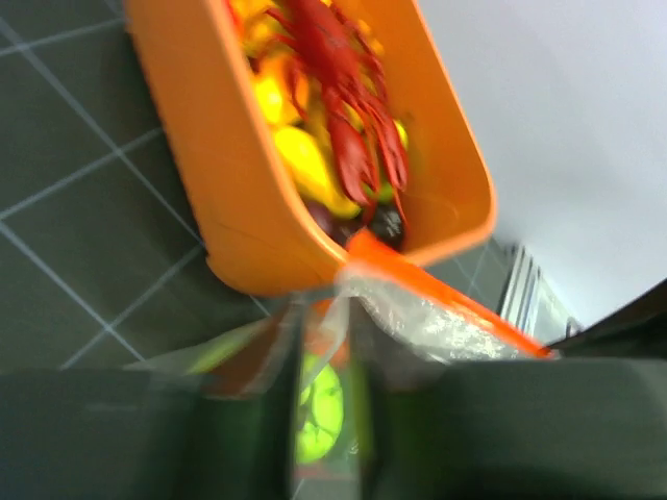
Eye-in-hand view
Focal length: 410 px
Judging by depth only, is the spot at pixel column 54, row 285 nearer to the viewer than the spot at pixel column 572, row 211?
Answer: Yes
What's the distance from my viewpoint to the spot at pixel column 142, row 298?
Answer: 33.2 centimetres
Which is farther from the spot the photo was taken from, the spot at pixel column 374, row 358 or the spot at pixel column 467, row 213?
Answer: The spot at pixel column 467, row 213
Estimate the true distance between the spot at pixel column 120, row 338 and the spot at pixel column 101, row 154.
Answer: 15.7 centimetres
